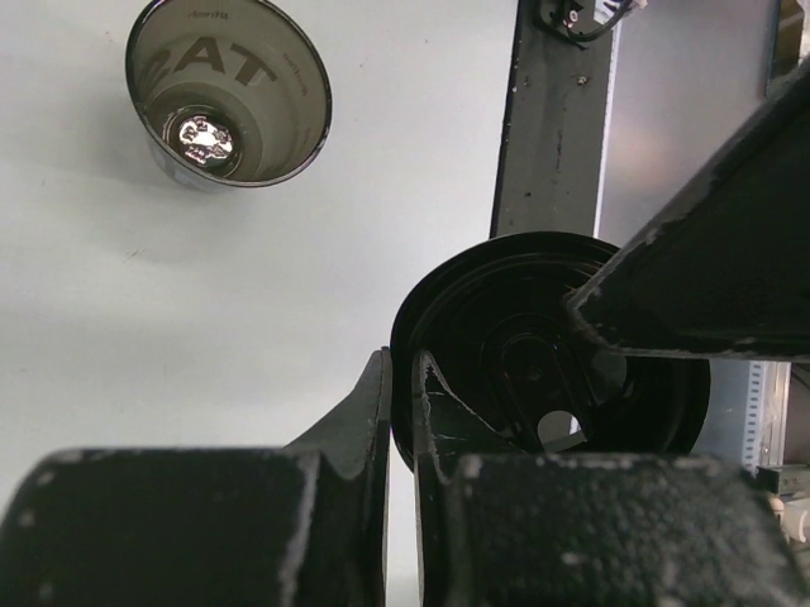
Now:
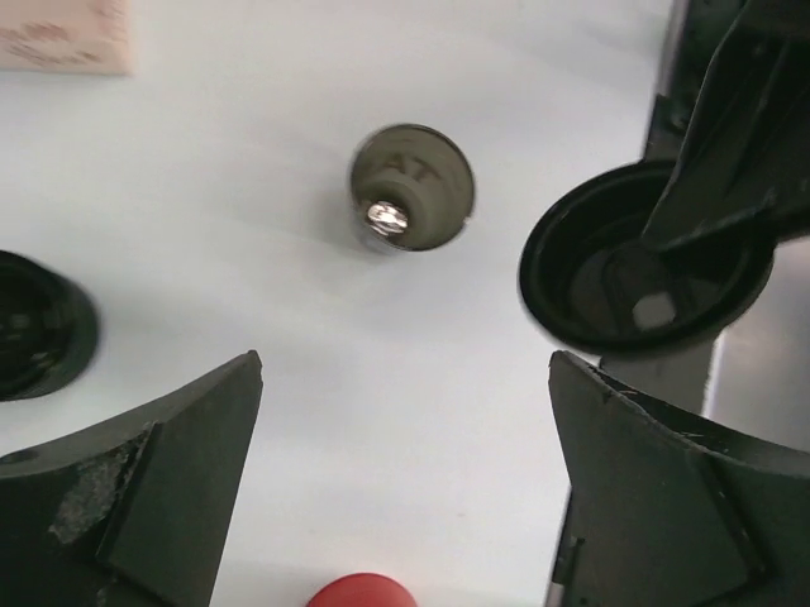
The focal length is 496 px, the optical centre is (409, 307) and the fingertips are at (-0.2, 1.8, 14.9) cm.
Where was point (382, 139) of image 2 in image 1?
[177, 10]
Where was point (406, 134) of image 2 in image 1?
[216, 3]
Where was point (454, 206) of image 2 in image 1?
[303, 118]
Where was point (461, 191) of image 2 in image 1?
[310, 95]
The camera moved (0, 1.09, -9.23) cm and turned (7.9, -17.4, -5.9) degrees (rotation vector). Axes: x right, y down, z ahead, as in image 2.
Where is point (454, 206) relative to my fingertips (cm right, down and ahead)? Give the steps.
In image 1: (303, 118)
Lens distortion: small, but the parallax is too slight for a reliable depth
Depth by eye ≈ 36.8 cm
Right of the camera = (x - centre x) · depth / focal length = (454 - 409) · 36.8 / 496 = 3.3 cm
Down from the camera = (y - centre y) · depth / focal length = (206 - 307) · 36.8 / 496 = -7.5 cm
From the fingertips = (right, down, depth) - fingertips = (3.3, -7.5, 36.8) - (-0.2, 1.8, 14.9) = (3.5, -9.3, 21.9) cm
Would the fingertips close on that exact spot? no
